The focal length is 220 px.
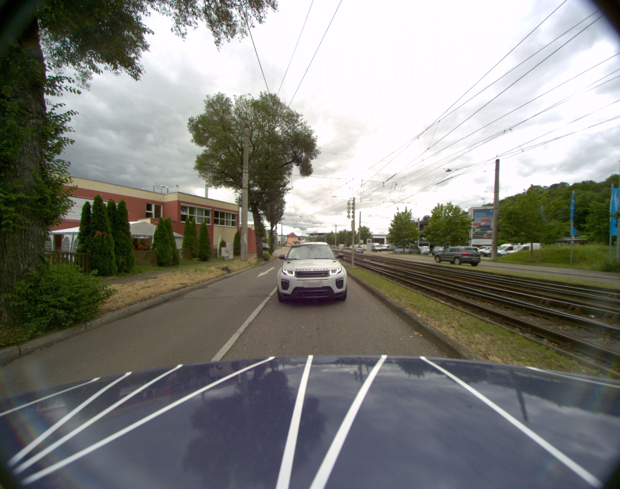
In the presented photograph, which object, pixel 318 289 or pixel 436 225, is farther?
pixel 436 225

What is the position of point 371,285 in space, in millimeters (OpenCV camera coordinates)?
(2307, 1468, 8310)

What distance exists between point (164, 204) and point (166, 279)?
19.1 meters

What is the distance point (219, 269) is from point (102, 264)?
4706 mm

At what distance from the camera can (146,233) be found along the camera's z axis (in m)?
15.7

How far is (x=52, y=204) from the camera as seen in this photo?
3843 millimetres

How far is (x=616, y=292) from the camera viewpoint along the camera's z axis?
7.79 m

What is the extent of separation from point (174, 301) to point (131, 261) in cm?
577

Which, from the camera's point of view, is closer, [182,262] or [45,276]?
[45,276]

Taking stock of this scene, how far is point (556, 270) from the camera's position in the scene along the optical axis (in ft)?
56.5

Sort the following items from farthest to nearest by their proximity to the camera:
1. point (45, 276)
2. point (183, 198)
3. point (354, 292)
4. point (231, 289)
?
point (183, 198), point (231, 289), point (354, 292), point (45, 276)

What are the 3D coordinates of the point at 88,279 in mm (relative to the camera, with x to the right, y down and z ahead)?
(-4532, 655, 4433)

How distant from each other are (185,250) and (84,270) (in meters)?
7.06

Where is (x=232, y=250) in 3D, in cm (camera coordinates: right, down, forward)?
(-812, 35, 2233)

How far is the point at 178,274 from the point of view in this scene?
35.0 ft

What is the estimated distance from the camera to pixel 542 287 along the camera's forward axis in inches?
355

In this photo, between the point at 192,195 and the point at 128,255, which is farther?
the point at 192,195

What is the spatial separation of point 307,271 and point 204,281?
5897 millimetres

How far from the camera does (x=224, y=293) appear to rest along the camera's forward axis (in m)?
8.01

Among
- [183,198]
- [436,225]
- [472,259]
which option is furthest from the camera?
[436,225]

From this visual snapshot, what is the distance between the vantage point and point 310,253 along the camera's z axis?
23.1 feet

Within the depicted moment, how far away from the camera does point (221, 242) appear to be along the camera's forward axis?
78.9 feet

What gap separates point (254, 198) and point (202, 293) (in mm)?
13322
